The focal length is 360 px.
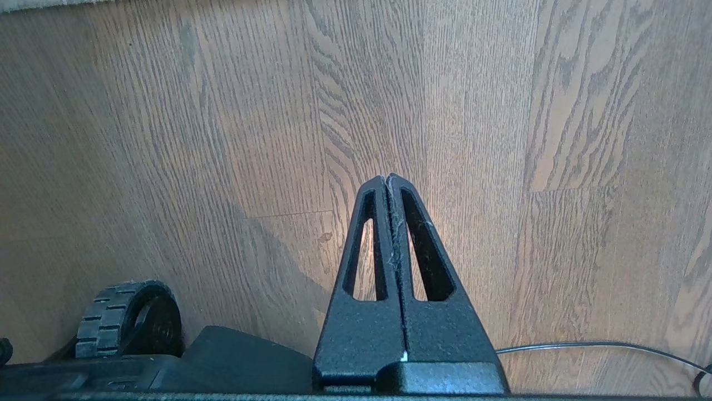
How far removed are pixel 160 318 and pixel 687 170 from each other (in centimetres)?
70.8

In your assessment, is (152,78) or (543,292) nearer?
(152,78)

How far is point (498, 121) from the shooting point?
0.420 metres

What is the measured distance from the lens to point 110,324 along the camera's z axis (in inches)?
16.29

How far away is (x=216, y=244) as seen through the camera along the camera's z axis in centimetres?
49.5

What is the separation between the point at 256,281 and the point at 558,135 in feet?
1.454

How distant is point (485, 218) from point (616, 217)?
0.173 m

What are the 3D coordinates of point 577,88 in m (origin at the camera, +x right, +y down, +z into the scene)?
(0.252, -0.132, 0.405)

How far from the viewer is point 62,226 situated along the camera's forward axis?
48.7 cm

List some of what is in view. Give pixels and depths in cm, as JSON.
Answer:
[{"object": "base wheel", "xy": [120, 317], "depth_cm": 41.9}]

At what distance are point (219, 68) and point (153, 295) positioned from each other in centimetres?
31.2

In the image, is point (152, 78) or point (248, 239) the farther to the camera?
point (248, 239)

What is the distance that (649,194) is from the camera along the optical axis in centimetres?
45.9

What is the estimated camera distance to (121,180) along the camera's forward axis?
460 mm

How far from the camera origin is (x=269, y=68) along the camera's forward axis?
403 mm

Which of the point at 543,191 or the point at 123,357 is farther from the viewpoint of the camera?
the point at 543,191

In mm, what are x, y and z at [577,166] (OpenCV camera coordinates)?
(273, -46, 441)

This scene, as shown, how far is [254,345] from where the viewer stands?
503 millimetres
